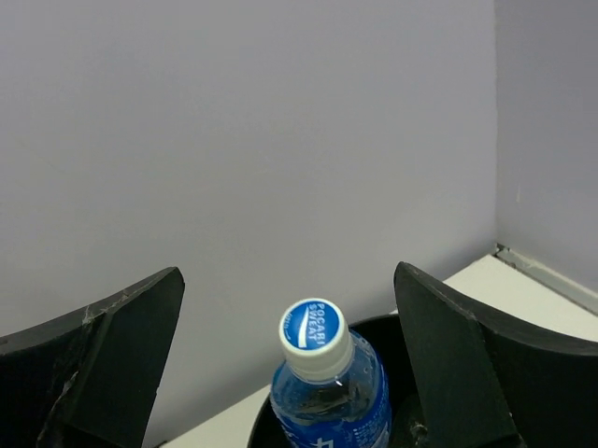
Q: How far into the scene is the spot at (x=377, y=44), counting from the camera in inches?
A: 16.9
Q: What's the range from the camera to the spot at (x=303, y=185) in inches?
A: 18.2
Q: Say how far the spot at (x=303, y=185) is from the spot at (x=532, y=77). In inches, please.
A: 12.8
